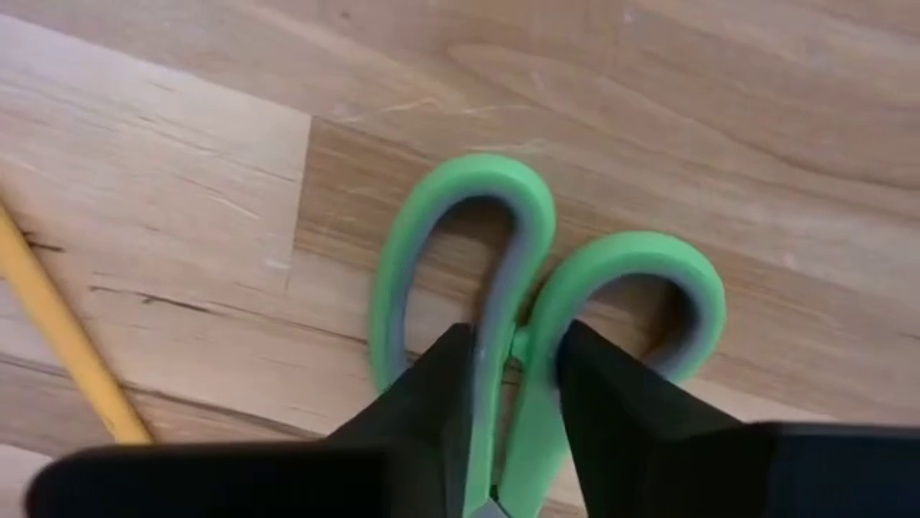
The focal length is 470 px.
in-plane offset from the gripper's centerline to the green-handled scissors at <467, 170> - Left 11 millimeters / up 39 millimeters.
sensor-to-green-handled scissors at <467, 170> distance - 94 millimeters.
